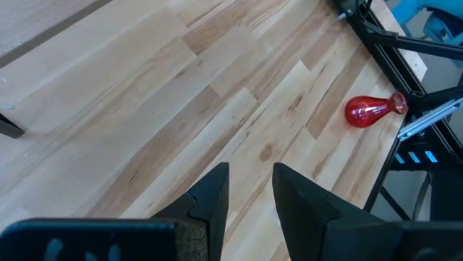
how far left or right do the fingers have to go to be in line with the red vase
Answer: Right by 10.5 in.
Please estimate how far the red vase lies ahead of the gripper tips along its pointing axis.
Answer: 14.0 in.
